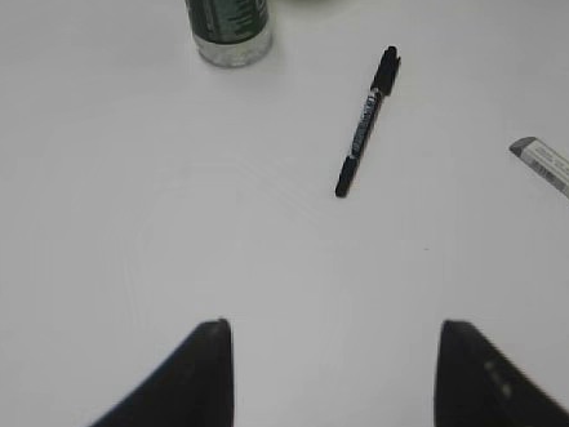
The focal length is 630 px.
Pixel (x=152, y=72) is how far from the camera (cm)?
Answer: 49.1
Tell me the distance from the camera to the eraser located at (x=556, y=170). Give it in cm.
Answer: 40.6
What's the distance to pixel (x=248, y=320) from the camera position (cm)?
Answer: 37.3
